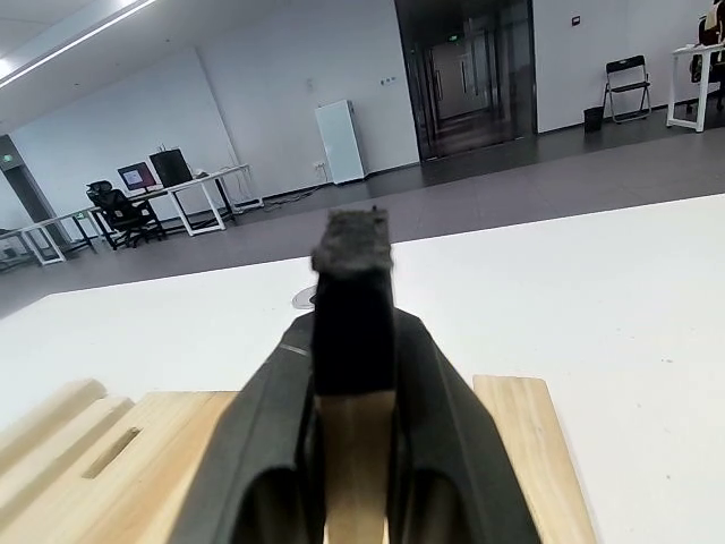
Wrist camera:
The camera's distance to the surface at <543, 334> comes out to 23.8 cm.
The estimated depth of the surface at <364, 456> from the camera is 6.5 cm.
Measured from the camera, the surface at <296, 277> sits behind the surface at <605, 428> by 29.3 cm.
Measured from the camera, the closer of the surface at <412, 324> and the surface at <497, 234> is the surface at <412, 324>.
